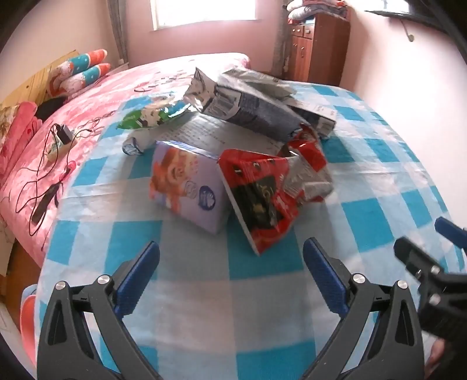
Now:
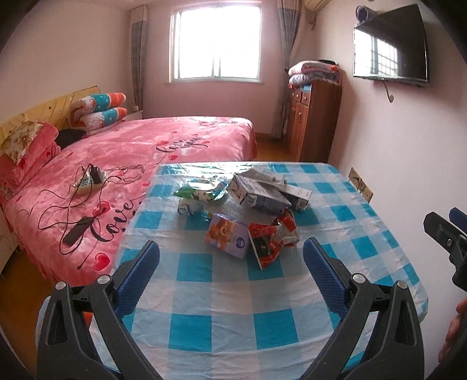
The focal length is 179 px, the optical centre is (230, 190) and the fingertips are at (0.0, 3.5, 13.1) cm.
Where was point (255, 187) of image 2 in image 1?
[239, 84]
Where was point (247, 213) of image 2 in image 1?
[226, 136]
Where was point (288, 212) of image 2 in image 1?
[309, 133]
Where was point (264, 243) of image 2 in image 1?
[261, 198]
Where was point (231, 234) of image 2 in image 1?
[187, 179]
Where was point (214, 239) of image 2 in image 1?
[161, 193]
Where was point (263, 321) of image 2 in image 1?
[255, 367]
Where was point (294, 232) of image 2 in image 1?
[324, 173]
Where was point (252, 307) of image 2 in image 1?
[235, 337]
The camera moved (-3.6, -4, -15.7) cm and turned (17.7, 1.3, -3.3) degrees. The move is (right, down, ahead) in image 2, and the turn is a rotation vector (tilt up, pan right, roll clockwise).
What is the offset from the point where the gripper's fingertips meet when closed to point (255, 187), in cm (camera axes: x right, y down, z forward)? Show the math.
Match in image 1: (239, 84)
Lens distortion: too large to triangulate
Depth ≈ 31.6 cm
Right of the camera = (x − centre x) × depth ÷ focal length = (255 − 230) × 31.6 ÷ 179 = 4.4 cm
Down from the camera = (y − centre y) × depth ÷ focal length = (187 − 190) × 31.6 ÷ 179 = -0.5 cm
Offset = (right, down, depth) − fingertips = (4.4, -0.5, 31.6) − (0.0, 3.5, 13.1) = (4.4, -4.0, 18.5) cm
Between the fingers? no
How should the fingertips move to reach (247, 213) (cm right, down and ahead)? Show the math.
Match in image 1: (226, 136)
Lens distortion: small
Without the rotation = (226, 136) rotated by (-17.7, -1.3, 3.3) degrees = (224, 193)
Shift in x = 224 − 247 = -23 px
Pixels from centre = 224 − 230 = -6 px
Depth = (focal length × move right − pixels from centre × move ahead) ÷ shift = (179 × (-3.6) − (-6) × (-15.7)) ÷ (-23) = (-644.4 − 94.2) ÷ (-23) = -738.6 ÷ (-23) = 32.1 cm
Right of the camera = (x − centre x) × depth ÷ focal length = (247 − 230) × 32.1 ÷ 179 = 3.0 cm
Down from the camera = (y − centre y) × depth ÷ focal length = (213 − 190) × 32.1 ÷ 179 = 4.1 cm
Offset = (right, down, depth) − fingertips = (3.0, 4.1, 32.1) − (0.0, 3.5, 13.1) = (3.0, 0.6, 19.0) cm
Between the fingers? no
